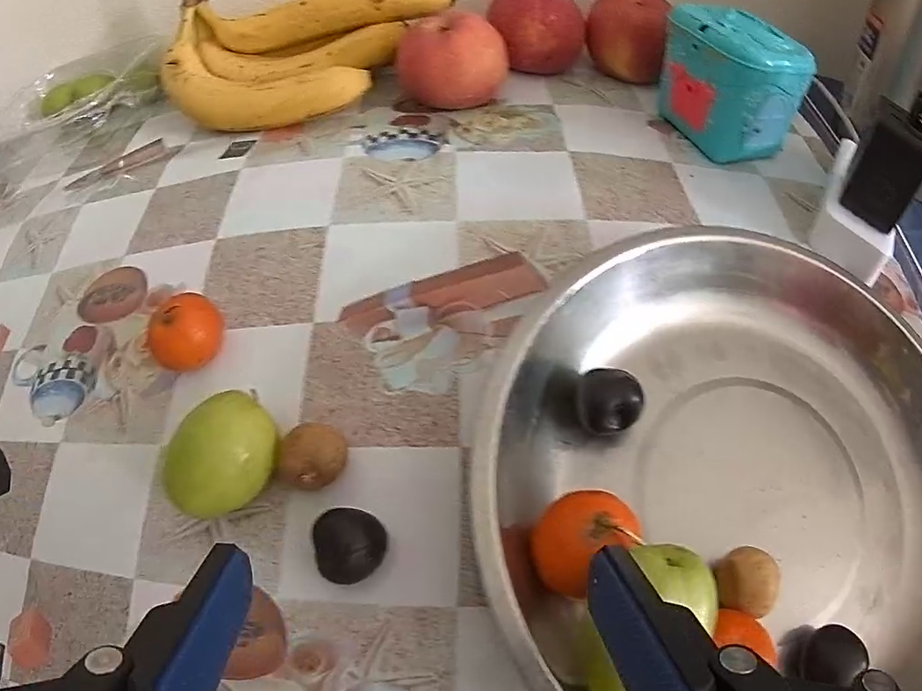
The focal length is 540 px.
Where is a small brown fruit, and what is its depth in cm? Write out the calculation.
Location: (313, 455)
Opposite edges: (279, 450), (345, 463)
Apparent size = √((345 − 279)² + (463 − 450)²) = 67 px
Actual size ≈ 2.4 cm
Distance from the camera = focal length × actual size ÷ apparent size = 540 × 2.4 ÷ 67 = 19.3 cm
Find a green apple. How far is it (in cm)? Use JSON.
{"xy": [220, 455], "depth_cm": 17.8}
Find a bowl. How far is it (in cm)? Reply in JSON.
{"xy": [801, 427], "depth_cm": 19.0}
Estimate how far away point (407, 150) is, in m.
0.290
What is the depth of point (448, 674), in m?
0.166
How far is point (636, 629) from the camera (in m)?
0.085
